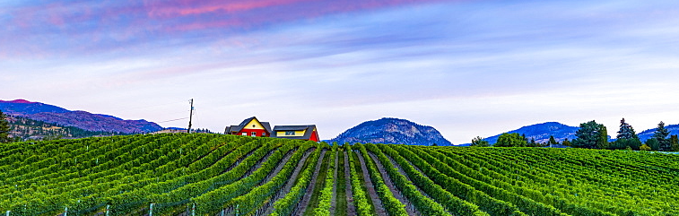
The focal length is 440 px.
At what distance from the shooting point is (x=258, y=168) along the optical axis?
44758 mm

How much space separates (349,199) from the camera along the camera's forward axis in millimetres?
35497

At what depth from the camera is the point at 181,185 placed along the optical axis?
118 feet

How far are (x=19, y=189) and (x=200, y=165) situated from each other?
14.3 meters

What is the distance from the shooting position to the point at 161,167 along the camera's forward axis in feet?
138

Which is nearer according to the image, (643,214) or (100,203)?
(643,214)

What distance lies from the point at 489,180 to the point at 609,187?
1065 centimetres

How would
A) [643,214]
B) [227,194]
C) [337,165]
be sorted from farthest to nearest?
[337,165] → [227,194] → [643,214]

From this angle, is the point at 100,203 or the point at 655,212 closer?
the point at 655,212

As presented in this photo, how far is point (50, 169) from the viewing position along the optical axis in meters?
43.2

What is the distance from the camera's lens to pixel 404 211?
22.9 m

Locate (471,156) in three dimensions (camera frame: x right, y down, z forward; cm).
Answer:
(1828, 670, 5927)

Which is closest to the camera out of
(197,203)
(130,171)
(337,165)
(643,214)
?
(643,214)

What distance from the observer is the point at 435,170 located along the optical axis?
42044mm

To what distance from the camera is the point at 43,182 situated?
36.8 m

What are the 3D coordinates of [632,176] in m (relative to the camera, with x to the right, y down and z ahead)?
(32.33, 7.52, 46.22)

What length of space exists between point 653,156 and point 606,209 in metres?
56.9

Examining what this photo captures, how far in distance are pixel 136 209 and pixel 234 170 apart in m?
14.6

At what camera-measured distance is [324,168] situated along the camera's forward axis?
177ft

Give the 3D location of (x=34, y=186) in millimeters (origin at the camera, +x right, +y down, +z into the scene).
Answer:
(-22961, 5962, 34443)

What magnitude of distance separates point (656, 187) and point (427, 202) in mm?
27473

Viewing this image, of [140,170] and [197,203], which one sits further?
[140,170]

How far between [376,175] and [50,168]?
31034mm
